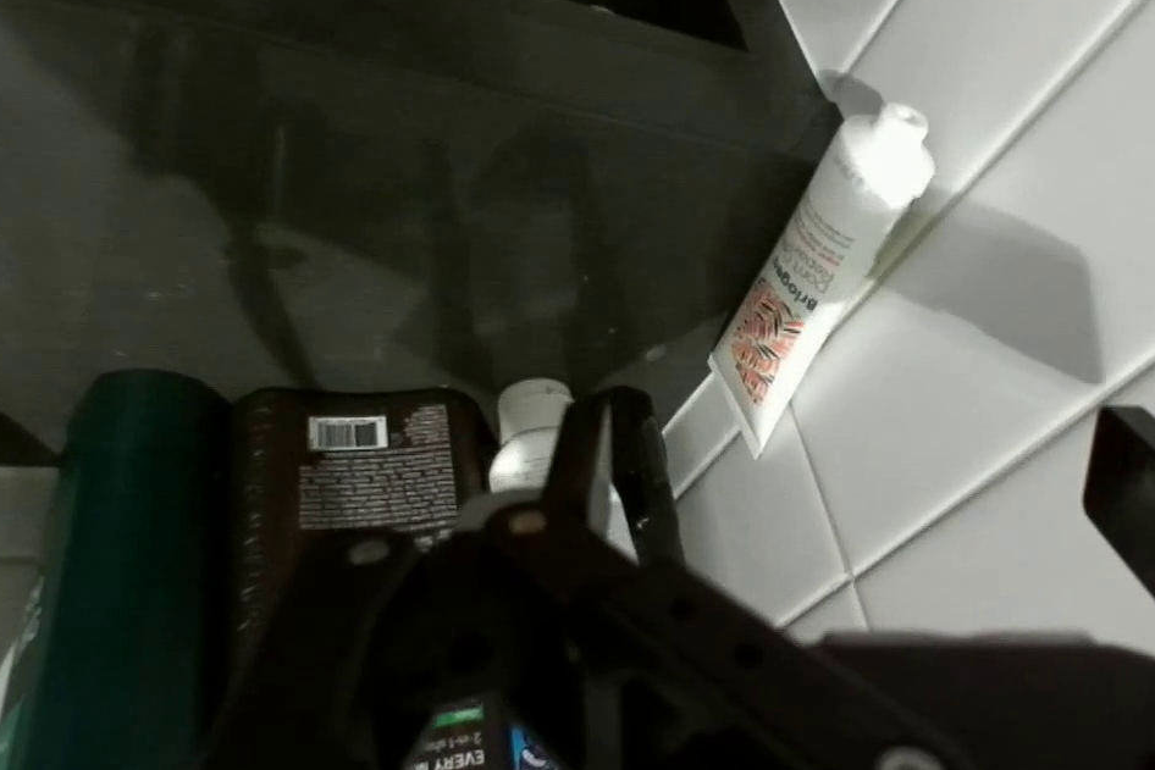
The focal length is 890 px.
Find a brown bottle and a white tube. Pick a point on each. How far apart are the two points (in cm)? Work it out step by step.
Brown bottle: at (381, 454), depth: about 30.1 cm
White tube: at (810, 270), depth: about 26.7 cm
Difference in the image plane: about 15.2 cm
Depth difference = 30.1 - 26.7 = 3.4 cm
Straight-line distance = sqrt(difference in the image plane^2 + depth difference^2) = sqrt(15.2^2 + 3.4^2) = 15.6 cm
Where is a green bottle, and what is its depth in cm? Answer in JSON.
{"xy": [150, 515], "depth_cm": 25.5}
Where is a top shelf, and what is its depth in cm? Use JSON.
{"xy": [392, 172], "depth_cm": 23.8}
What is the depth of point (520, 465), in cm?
31.2
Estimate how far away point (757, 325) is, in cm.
29.4
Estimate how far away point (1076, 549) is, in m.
0.21
